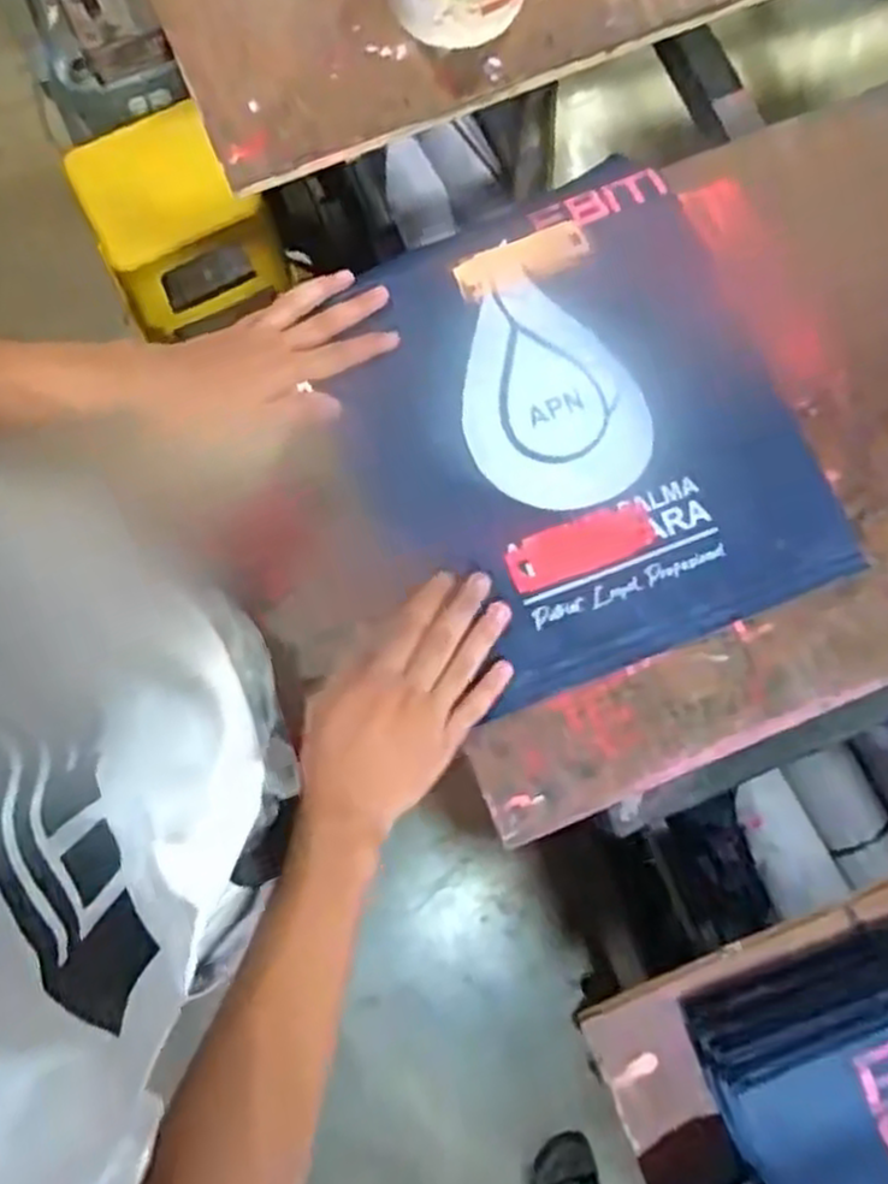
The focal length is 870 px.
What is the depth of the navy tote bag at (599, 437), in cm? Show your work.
Opposite edges: (463, 233), (660, 654)
Physical size ~ 32.6 cm
Apparent size = sqrt((660 - 463)**2 + (654 - 233)**2) = 465 px
Depth = focal length * physical size / apparent size = 870 * 32.6 / 465 = 61.0 cm
